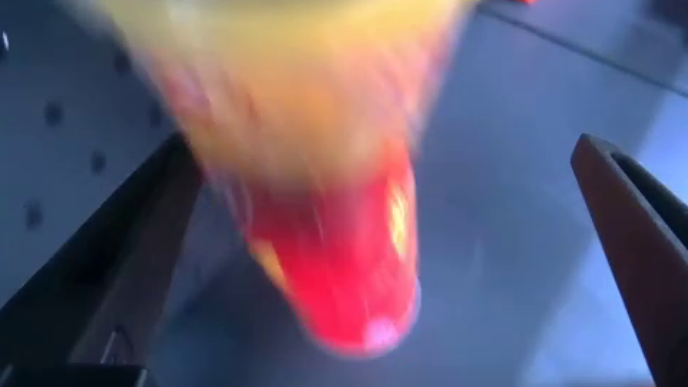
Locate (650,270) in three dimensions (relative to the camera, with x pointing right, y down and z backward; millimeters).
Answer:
(58, 15, -90)

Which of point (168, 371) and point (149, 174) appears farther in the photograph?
point (168, 371)

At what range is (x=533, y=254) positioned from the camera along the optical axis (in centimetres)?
26.0

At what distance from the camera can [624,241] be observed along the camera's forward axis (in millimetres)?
99

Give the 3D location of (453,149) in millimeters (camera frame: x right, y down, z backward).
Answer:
(69, -28, -299)

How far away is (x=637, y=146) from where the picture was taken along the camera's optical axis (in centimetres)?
29.4

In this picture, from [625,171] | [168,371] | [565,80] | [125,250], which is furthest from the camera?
[565,80]

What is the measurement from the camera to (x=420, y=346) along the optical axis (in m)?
0.24

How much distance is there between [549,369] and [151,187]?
207mm

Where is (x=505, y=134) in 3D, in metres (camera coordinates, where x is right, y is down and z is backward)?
(0.104, -0.039, -0.305)

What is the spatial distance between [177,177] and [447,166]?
213mm

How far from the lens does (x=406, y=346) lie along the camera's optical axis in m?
0.24

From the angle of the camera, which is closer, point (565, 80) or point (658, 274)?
point (658, 274)

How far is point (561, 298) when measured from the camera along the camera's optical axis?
0.25 m

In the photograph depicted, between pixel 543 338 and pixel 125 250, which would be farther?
pixel 543 338

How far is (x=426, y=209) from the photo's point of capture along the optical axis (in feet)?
0.91

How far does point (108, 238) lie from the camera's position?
0.285 feet

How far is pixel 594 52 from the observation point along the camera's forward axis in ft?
1.09

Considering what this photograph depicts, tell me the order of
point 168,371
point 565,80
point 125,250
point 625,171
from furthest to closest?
point 565,80 → point 168,371 → point 625,171 → point 125,250

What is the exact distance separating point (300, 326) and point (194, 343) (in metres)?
0.05

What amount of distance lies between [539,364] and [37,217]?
21.9 cm

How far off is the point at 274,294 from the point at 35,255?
11.7 centimetres
